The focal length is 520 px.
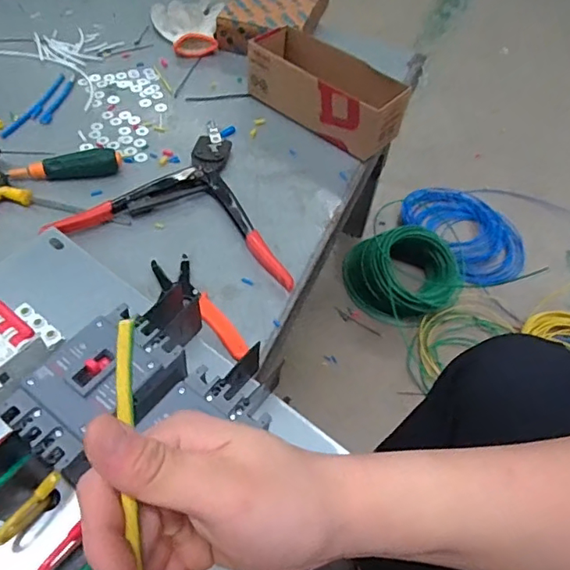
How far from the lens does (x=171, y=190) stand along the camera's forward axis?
656 millimetres

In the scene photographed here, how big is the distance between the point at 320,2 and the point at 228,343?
0.697 meters

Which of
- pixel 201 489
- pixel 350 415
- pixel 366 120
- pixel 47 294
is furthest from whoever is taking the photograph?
pixel 350 415

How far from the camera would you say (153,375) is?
0.426 m

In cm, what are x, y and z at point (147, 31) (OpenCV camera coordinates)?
(-24.0, -44.2, 90.9)

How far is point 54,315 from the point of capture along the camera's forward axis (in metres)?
0.505

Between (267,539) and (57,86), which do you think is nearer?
(267,539)

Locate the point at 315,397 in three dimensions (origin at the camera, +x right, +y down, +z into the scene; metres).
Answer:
(0.057, 0.212, 0.989)

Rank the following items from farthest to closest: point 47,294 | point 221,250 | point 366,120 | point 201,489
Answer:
point 366,120 > point 221,250 > point 47,294 > point 201,489

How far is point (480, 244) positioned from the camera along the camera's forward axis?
1.325 meters

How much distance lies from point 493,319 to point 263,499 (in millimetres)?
1023

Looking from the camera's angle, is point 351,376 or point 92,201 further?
point 351,376

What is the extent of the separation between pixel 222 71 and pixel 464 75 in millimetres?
1276

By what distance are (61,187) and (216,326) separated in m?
0.295

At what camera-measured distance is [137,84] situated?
0.816m

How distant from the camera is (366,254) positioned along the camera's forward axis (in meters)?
1.117

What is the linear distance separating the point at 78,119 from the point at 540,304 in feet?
3.479

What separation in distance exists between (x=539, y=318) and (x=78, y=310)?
97.2 cm

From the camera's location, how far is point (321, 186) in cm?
69.8

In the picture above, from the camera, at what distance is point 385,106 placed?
27.54 inches

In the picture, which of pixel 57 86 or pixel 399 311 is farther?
pixel 399 311

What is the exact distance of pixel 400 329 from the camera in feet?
3.459

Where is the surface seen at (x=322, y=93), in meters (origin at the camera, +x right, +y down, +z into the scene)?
(0.050, -0.259, 0.704)
